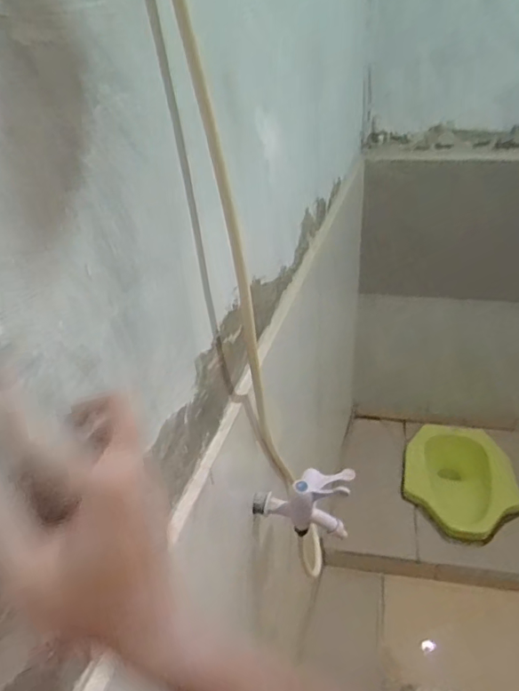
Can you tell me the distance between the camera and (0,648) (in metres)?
0.32

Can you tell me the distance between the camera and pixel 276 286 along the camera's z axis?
82.8 centimetres

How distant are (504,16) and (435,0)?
0.17 meters

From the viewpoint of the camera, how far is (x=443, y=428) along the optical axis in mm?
1881

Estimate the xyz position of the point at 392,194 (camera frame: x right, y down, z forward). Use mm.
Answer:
(419, -475, 1627)

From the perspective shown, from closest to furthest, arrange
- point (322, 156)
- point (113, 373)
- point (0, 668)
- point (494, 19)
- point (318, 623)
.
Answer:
point (0, 668), point (113, 373), point (322, 156), point (494, 19), point (318, 623)

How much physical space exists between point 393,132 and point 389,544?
1217 millimetres

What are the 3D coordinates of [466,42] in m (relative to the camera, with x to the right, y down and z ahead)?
(0.496, -0.729, 1.239)

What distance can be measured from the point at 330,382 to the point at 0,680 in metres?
1.07

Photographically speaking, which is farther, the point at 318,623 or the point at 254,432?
the point at 318,623

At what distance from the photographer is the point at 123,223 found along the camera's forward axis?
1.286 ft

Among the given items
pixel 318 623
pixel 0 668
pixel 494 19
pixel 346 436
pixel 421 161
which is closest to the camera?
pixel 0 668

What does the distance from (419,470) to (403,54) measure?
130.0 centimetres

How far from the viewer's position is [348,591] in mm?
1626

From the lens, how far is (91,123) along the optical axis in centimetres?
34.3

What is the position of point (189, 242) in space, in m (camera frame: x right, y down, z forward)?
(-0.069, -0.102, 0.507)

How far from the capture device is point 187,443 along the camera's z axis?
22.05 inches

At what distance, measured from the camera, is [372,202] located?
1568 mm

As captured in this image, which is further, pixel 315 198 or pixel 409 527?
pixel 409 527

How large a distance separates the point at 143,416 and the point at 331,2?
2.256ft

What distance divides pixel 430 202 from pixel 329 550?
1.13m

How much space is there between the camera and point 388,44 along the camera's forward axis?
4.420 ft

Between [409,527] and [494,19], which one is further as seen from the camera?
[409,527]
